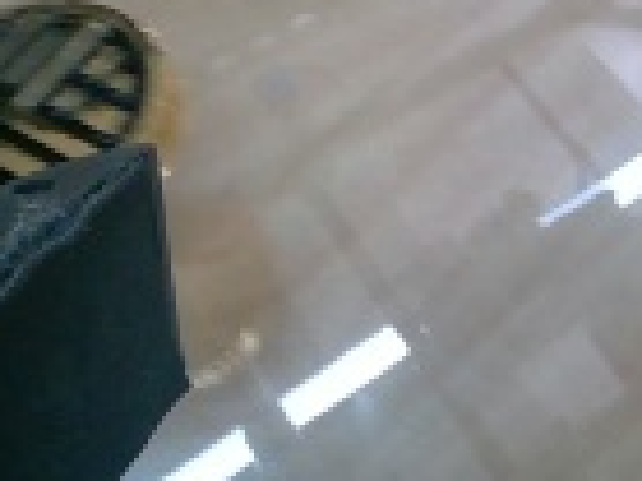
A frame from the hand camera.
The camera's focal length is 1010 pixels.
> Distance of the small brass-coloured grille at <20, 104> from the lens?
Close to 5 inches.
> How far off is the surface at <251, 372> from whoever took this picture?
Its depth is about 6 inches.
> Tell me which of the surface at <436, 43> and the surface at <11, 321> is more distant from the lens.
The surface at <436, 43> is the more distant one.
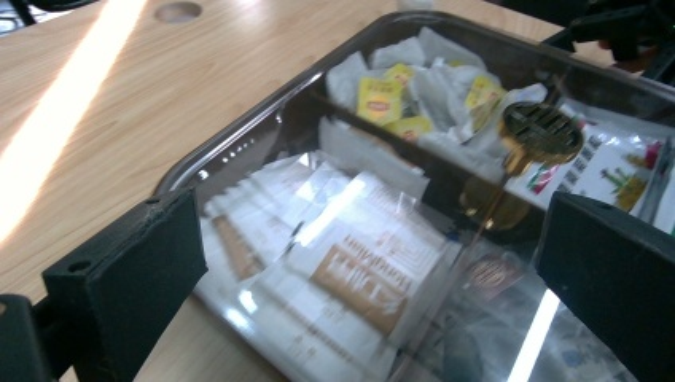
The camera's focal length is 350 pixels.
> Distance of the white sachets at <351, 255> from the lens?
Close to 6 inches.
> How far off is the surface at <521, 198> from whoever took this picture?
Its depth is about 7 inches.
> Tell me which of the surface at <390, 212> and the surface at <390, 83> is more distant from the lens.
The surface at <390, 83> is the more distant one.
